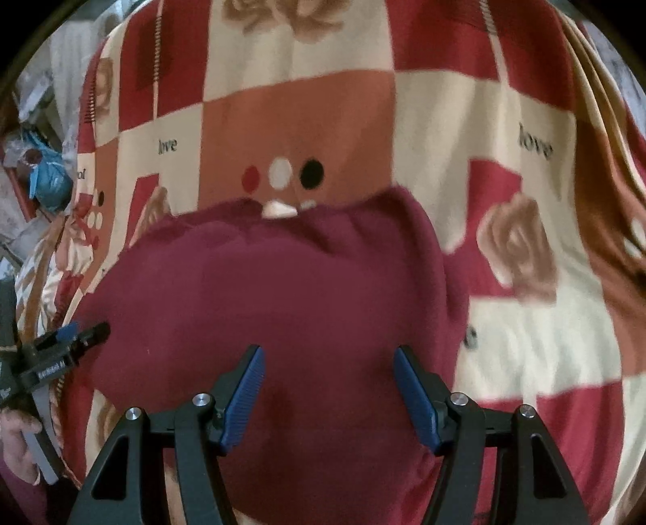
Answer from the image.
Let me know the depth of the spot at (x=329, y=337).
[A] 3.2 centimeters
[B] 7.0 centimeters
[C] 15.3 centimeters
C
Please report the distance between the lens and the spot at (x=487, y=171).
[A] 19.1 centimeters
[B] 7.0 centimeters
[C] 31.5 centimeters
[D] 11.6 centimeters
A
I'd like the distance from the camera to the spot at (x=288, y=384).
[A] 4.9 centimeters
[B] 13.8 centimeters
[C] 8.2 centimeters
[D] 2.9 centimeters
B
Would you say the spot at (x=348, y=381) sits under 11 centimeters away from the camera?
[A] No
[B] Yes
A
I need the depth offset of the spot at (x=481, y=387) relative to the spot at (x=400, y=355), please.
2.7 centimeters
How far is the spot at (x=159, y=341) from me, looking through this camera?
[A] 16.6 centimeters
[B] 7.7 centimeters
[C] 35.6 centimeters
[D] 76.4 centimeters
A
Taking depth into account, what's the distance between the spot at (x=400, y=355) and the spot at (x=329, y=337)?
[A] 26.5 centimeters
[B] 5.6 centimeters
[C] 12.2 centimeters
B
